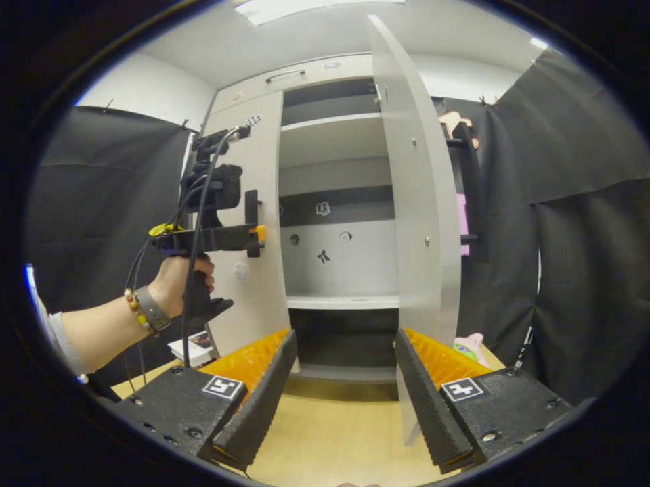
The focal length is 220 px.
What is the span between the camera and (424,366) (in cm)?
8.7

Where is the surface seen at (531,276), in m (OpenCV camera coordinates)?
(1.007, 0.178, 0.693)

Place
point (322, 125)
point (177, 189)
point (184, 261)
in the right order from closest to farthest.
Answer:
point (184, 261), point (322, 125), point (177, 189)

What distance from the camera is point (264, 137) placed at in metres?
0.434

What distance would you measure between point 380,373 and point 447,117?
1.268m

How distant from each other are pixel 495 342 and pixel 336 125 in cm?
135.7

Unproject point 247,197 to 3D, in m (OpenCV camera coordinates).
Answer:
(-0.160, -0.107, 0.417)

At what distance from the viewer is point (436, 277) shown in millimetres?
141

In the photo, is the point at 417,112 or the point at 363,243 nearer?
the point at 417,112

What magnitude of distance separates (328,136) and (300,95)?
0.185 meters

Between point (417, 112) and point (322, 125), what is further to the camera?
point (322, 125)

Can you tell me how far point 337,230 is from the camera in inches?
25.73

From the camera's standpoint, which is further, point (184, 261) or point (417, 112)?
point (184, 261)

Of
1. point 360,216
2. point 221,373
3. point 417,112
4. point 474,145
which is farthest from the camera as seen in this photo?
point 474,145

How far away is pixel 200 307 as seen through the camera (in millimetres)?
236

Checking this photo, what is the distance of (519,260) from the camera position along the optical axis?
72.7 cm

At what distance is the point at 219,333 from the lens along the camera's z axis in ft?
1.670

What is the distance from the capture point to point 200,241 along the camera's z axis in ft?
0.708

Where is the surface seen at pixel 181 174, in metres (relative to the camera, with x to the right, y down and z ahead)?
(-0.840, -0.452, 0.989)

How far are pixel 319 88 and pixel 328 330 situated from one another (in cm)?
85.6

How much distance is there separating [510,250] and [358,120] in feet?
3.095

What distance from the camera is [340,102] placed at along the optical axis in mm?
496

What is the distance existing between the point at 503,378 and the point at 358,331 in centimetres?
68.8
